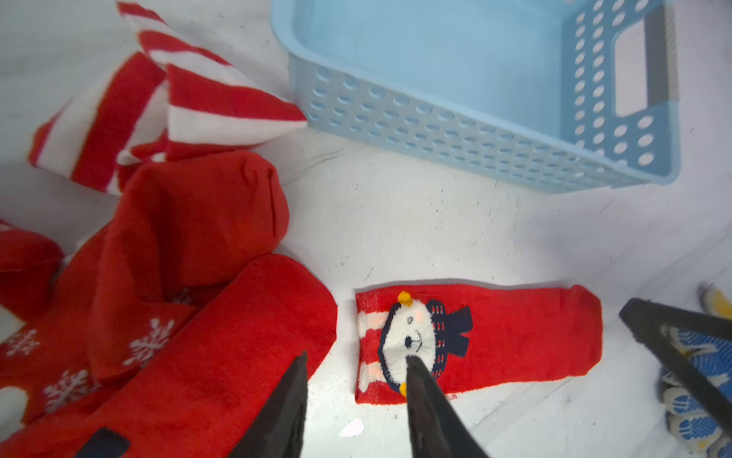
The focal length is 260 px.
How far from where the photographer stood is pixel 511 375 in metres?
0.224

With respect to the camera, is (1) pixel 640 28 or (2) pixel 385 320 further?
(1) pixel 640 28

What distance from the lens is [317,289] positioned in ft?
0.597

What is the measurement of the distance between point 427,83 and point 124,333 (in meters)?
0.265

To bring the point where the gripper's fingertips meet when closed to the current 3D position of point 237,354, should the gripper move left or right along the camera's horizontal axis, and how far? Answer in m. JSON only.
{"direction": "left", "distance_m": 0.073}

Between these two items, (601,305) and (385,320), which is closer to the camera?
(385,320)

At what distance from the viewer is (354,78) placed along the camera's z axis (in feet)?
0.415

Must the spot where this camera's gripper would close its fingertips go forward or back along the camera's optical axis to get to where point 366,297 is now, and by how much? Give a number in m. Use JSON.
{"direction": "forward", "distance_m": 0.100}

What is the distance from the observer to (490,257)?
236mm

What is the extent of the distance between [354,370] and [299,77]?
187 mm

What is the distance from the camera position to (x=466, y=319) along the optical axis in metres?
0.213

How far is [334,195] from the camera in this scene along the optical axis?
0.201 m

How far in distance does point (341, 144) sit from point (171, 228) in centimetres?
12.7

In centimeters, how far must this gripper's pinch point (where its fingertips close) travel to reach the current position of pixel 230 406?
9.8

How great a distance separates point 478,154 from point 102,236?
0.248 m

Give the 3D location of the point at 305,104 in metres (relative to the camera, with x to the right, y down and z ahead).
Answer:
(-0.035, -0.072, 0.164)

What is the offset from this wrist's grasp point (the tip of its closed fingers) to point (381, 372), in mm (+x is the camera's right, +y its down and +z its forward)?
(15, 51, 95)

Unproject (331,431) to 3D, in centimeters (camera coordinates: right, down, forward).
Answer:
(-2.1, 13.7, 18.3)

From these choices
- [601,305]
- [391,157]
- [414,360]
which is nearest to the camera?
[414,360]

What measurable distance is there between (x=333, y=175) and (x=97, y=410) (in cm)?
17.5

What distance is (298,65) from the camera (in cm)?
12.7

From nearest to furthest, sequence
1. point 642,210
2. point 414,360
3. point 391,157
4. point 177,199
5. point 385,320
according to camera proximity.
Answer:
point 414,360, point 177,199, point 385,320, point 391,157, point 642,210

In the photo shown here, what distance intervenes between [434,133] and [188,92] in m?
0.135

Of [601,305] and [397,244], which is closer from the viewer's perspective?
[397,244]

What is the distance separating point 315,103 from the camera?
160 mm

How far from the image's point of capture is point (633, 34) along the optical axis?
241 mm

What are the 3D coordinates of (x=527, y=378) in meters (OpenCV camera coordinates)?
(0.149, 0.128, 0.229)
